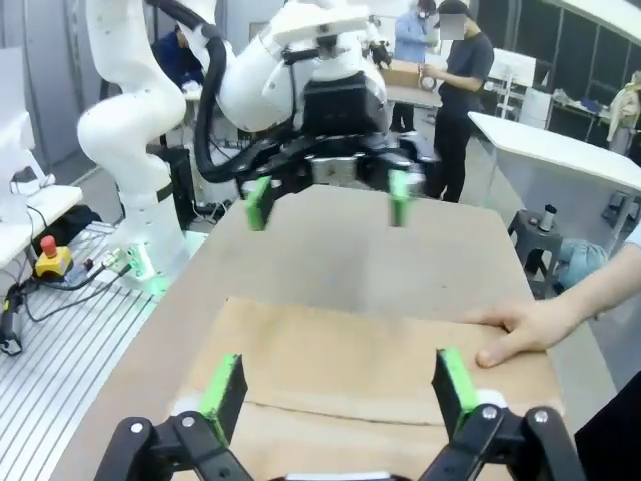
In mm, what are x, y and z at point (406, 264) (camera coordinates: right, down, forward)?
(146, 23, 604)

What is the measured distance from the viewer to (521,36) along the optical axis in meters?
4.096

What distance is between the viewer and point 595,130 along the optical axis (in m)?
4.218

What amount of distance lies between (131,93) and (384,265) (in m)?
0.566

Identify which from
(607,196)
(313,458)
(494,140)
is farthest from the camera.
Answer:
(607,196)

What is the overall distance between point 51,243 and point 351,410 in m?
0.794

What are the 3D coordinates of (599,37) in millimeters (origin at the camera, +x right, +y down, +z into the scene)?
(4345, -3318, 3650)

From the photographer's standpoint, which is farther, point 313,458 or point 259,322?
point 259,322

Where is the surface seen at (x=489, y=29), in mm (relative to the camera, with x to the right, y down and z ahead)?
(2467, -3233, 4182)

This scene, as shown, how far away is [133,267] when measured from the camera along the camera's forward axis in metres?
0.713

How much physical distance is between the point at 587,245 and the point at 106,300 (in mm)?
2156

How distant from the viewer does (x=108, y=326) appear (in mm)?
628

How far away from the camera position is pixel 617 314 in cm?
162.4

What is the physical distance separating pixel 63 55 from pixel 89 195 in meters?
1.287

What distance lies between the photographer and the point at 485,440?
0.269 ft

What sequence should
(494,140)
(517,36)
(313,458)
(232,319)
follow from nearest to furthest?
(313,458) → (232,319) → (494,140) → (517,36)

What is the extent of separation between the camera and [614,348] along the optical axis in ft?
4.642

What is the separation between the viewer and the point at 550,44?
402.0 cm

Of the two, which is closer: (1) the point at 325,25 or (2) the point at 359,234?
(1) the point at 325,25

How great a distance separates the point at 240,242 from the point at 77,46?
3.109 m

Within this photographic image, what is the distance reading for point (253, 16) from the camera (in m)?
4.493

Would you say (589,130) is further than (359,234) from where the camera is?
Yes

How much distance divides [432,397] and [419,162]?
0.196 meters
